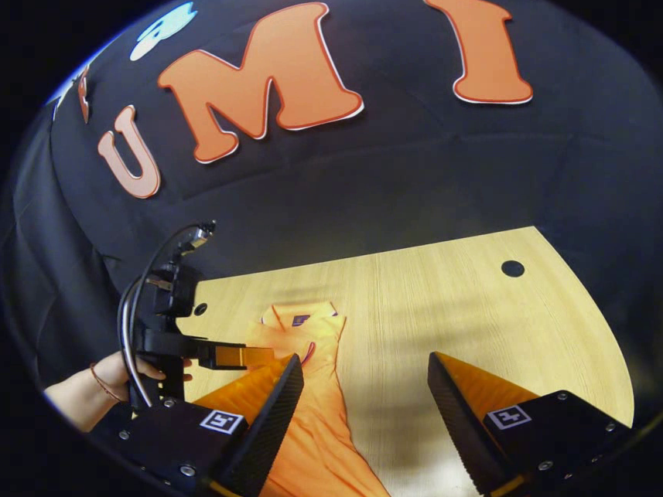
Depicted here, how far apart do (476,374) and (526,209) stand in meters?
0.55

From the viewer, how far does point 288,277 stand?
0.67 metres

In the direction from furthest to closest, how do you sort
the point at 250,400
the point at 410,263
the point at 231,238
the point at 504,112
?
the point at 231,238
the point at 410,263
the point at 504,112
the point at 250,400

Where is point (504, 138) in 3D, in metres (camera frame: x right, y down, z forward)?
(0.312, -0.238, 0.335)

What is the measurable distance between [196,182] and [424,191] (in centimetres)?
51.2

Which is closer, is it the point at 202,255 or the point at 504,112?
the point at 504,112

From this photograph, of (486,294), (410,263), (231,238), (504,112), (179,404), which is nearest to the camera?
(179,404)

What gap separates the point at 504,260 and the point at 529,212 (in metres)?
0.16

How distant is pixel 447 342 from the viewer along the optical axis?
35.8 cm

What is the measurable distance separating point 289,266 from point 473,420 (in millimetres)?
658

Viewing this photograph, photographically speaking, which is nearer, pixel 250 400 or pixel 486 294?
pixel 250 400

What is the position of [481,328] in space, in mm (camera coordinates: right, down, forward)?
(256, 156, 352)

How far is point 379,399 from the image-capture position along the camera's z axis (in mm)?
312

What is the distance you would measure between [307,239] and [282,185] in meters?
0.17

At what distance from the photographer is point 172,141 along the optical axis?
16.62 inches

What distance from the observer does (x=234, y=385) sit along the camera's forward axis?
10.3 centimetres

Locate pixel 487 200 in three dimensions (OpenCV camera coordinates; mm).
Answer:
(337, -123, 456)

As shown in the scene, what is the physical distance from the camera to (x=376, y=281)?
1.791 feet

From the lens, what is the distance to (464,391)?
84mm

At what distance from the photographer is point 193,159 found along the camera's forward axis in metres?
0.46

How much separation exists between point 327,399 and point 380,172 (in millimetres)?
469

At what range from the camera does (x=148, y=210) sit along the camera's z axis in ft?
1.90

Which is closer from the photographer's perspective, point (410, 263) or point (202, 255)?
point (410, 263)
